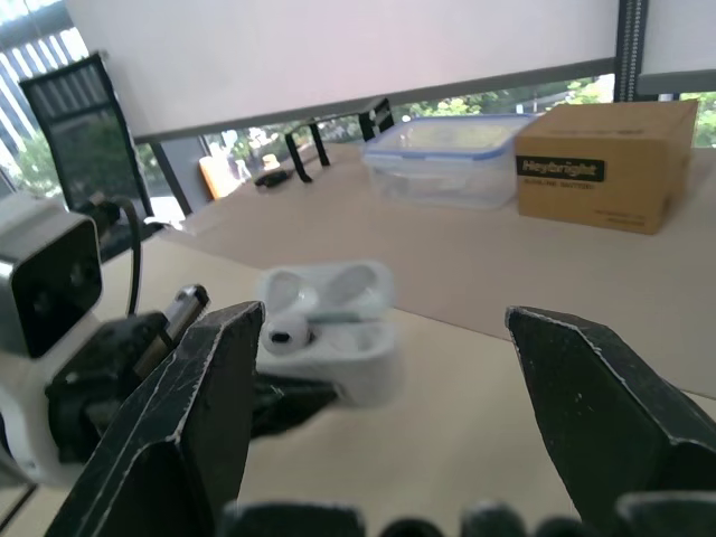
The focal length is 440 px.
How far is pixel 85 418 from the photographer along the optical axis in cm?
16.1

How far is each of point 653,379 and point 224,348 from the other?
69 mm

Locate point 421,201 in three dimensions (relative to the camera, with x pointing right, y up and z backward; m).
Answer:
(0.074, 0.083, -0.532)

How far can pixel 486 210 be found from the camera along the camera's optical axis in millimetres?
487

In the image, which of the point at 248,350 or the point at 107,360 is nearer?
the point at 248,350

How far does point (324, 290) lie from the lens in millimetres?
169

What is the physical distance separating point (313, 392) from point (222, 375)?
0.09 metres

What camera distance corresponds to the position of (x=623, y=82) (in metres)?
0.61

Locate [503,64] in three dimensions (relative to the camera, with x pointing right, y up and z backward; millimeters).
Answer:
(251, 359, -756)

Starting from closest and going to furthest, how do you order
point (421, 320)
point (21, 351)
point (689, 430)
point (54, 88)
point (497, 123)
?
point (689, 430)
point (21, 351)
point (421, 320)
point (497, 123)
point (54, 88)

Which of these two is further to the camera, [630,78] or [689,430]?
[630,78]

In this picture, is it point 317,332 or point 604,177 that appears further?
point 604,177

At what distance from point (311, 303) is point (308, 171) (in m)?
0.63

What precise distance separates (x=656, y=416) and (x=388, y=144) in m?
0.54

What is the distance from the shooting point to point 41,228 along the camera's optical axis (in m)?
0.15

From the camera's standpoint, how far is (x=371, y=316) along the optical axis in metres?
0.16

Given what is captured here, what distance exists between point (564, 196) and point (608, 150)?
57 mm

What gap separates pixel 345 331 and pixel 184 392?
10.2cm

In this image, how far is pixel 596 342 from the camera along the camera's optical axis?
7.3 cm

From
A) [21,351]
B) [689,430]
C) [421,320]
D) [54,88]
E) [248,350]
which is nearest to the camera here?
[689,430]

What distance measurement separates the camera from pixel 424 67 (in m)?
0.83

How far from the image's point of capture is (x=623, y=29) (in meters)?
0.58

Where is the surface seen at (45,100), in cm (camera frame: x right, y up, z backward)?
(-91.4, 49.4, -125.3)
